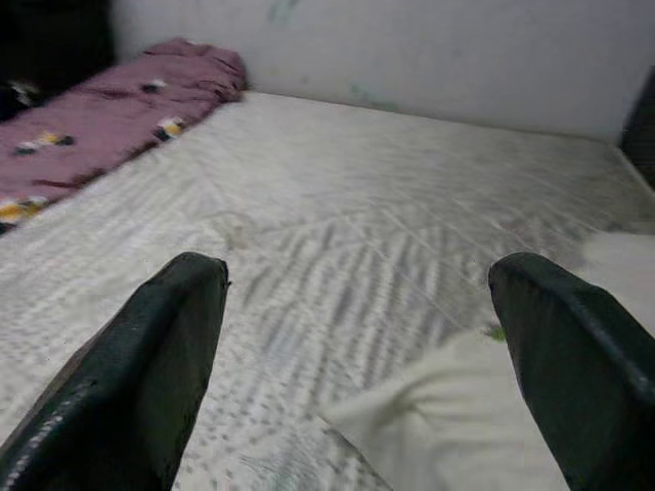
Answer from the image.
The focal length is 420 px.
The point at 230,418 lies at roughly 48 cm from the camera.
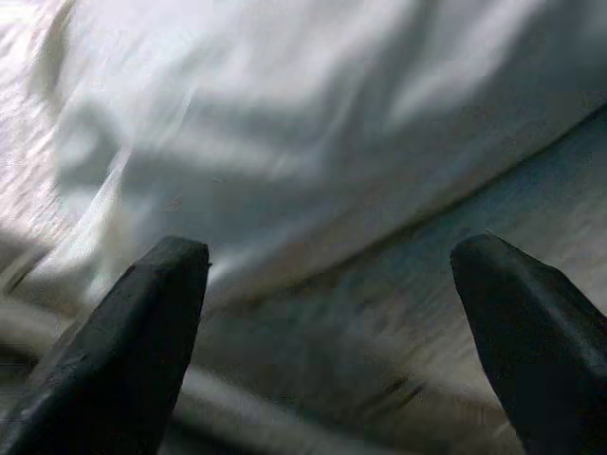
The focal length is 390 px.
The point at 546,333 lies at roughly 7 cm from the camera.
